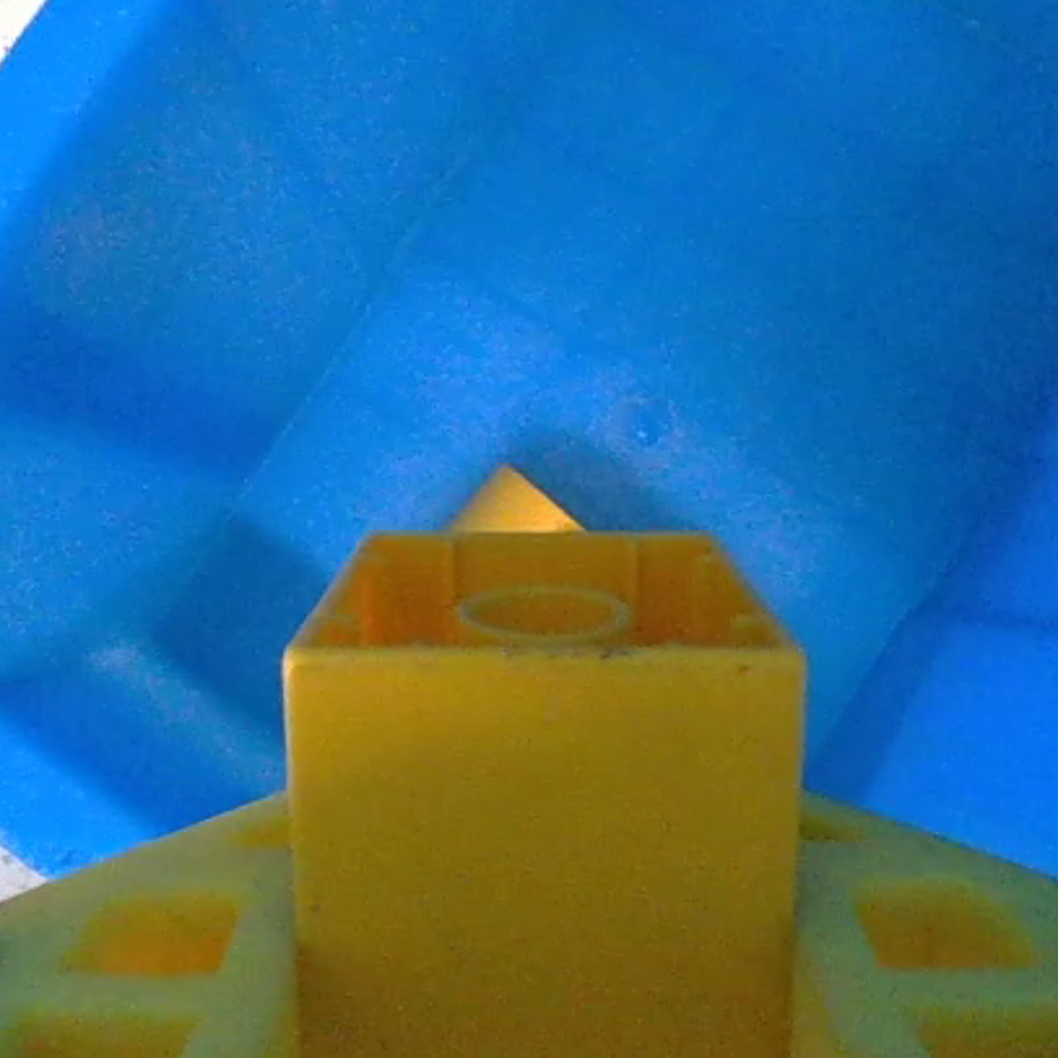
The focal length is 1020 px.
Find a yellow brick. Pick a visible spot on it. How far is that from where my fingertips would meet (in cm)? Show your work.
Where the fingertips would meet: at (541, 835), depth ≈ 9.3 cm
Yellow brick: at (549, 721), depth ≈ 6.1 cm
Forward = object depth − fingertip depth = 6.1 − 9.3 = -3.2 cm
Right of the fingertips ≈ 0.0 cm
Down from the fingertips ≈ -1.9 cm
Straight-line distance = √(forward² + right² + down²) = √((-3.2)² + 0.0² + (-1.9)²) = 3.7 cm
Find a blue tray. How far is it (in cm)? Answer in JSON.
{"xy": [853, 198], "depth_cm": 21.0}
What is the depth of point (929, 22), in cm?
21.1
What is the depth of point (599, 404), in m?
0.208
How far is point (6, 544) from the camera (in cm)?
14.1
